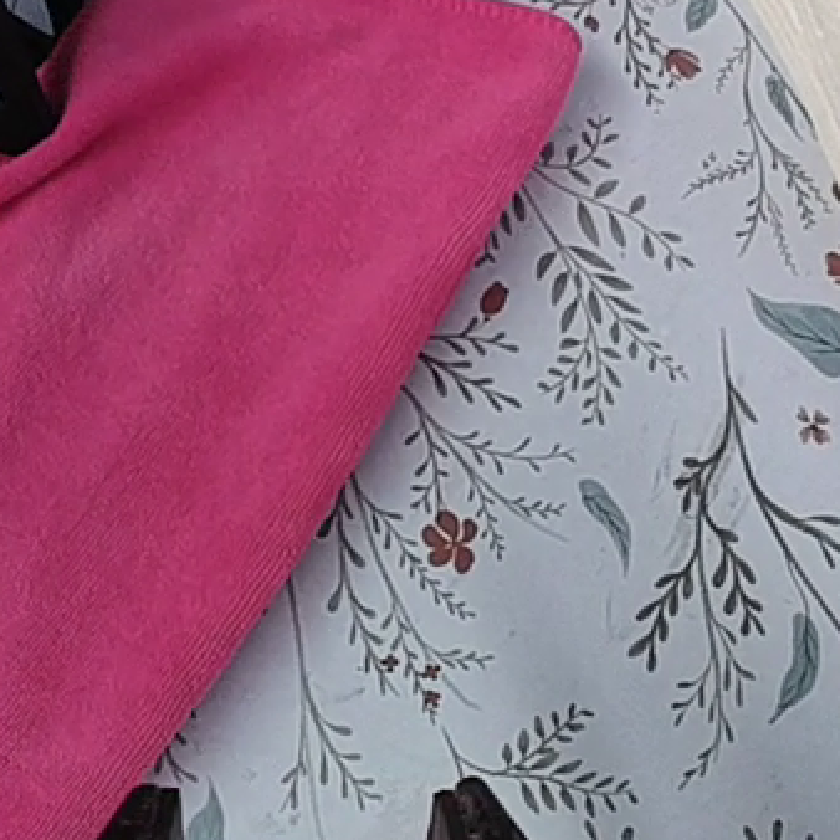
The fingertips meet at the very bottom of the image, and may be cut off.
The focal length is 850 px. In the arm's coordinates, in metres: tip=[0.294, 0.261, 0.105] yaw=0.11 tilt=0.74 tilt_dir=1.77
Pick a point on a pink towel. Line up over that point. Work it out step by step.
Pink towel: pixel (73, 428)
Where the gripper would land: (342, 730)
Error right in the image: about -0.063 m
Error up in the image: about 0.073 m
Image right, in the arm's axes = (cos(yaw), sin(yaw)) = (cos(0.11), sin(0.11)) = (0.994, 0.110)
Image up, in the arm's axes = (-sin(yaw), cos(yaw)) = (-0.110, 0.994)
Move = error right * image right + error up * image up = -0.063 * (0.994, 0.110) + 0.073 * (-0.110, 0.994) = (-0.071, 0.066) m
Goal = tip + move = (0.294, 0.261) + (-0.071, 0.066) = (0.223, 0.327) m
Length of the move = sqrt((-0.071)^2 + 0.066^2) = 0.097 m
Lined up before moving (within 0.02 m)? 0.097 >= 0.02, so no
